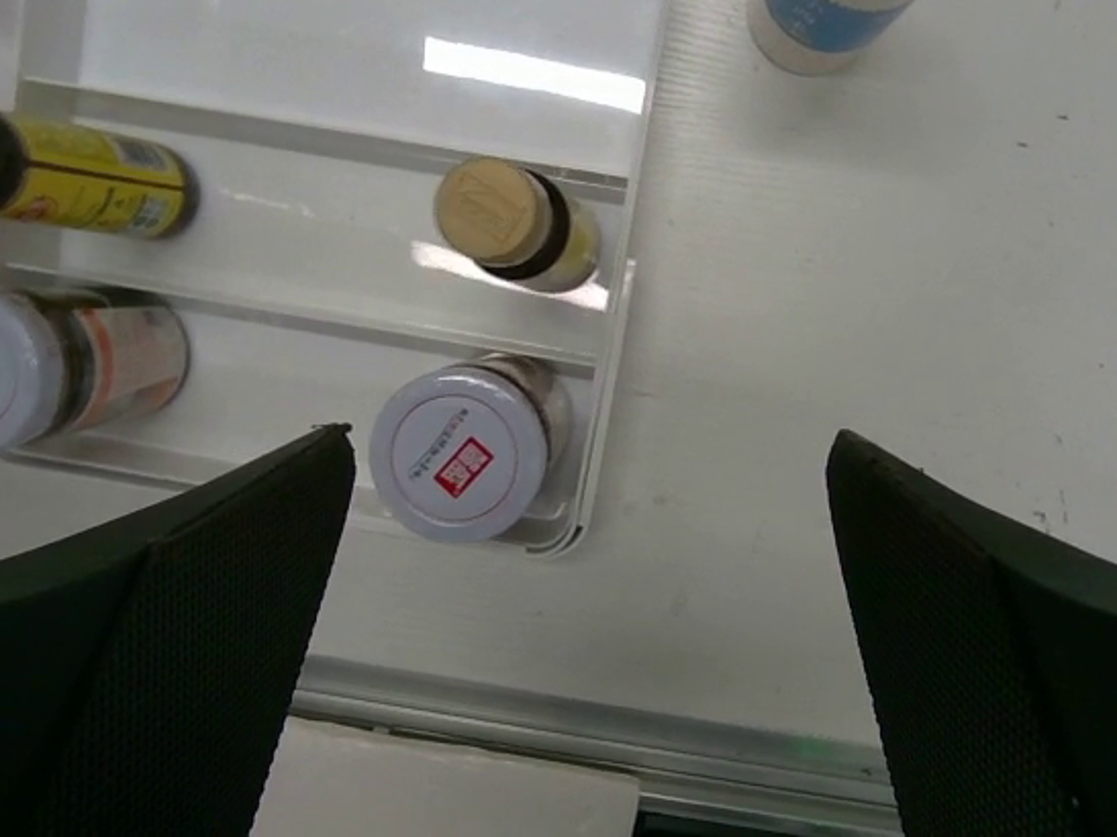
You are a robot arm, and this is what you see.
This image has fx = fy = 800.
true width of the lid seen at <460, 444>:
61 millimeters
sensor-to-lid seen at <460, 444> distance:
277 millimeters
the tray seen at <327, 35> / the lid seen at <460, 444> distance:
211 millimeters
